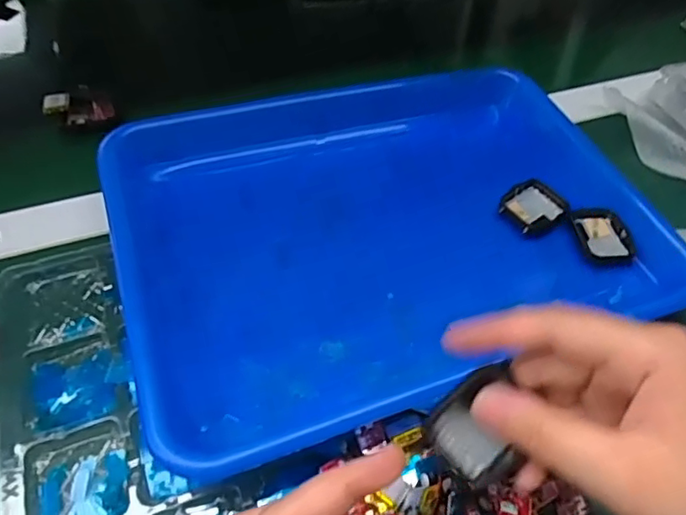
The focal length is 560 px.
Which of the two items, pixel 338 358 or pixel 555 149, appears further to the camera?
pixel 555 149

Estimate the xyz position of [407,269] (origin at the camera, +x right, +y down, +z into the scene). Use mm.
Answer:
(40, 7, 338)

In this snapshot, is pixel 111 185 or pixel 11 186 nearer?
pixel 111 185

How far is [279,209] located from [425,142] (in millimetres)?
130

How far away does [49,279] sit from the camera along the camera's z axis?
0.35m

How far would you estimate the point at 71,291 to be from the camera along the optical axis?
0.35 metres

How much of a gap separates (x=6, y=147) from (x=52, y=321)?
1059 mm

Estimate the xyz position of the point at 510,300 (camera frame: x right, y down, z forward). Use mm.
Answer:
(100, 26, 324)

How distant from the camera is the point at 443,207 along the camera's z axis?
1.207 feet

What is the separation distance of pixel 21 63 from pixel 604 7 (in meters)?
1.11

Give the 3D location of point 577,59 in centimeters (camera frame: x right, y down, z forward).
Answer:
(40.3, -34.1, 93.1)

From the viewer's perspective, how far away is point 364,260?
13.52 inches

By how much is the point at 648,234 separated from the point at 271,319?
0.815ft

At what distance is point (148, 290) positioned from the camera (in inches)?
11.87

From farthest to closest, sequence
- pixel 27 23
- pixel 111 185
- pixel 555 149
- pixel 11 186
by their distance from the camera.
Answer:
pixel 11 186
pixel 27 23
pixel 555 149
pixel 111 185

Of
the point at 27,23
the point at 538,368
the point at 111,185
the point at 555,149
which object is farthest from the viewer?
the point at 27,23

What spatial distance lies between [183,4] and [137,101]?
8.81 inches

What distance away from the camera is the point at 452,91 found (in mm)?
425

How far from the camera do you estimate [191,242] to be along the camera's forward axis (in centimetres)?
33.5

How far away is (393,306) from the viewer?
32.4 cm

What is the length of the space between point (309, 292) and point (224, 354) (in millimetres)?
63

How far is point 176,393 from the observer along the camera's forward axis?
0.871 ft

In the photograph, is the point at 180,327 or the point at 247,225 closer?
the point at 180,327
